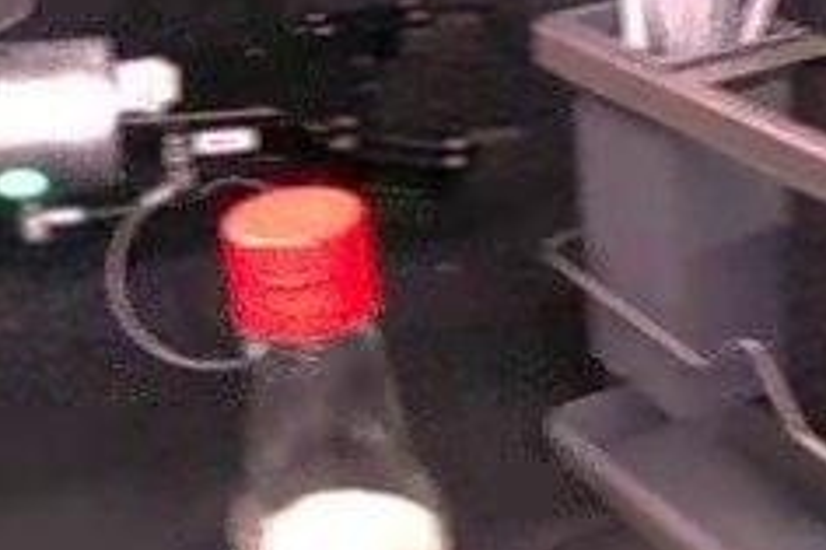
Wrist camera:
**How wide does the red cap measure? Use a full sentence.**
The real width of the red cap is roughly 29 mm.

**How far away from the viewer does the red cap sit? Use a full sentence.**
As far as I can tell, the red cap is 276 mm from the camera.

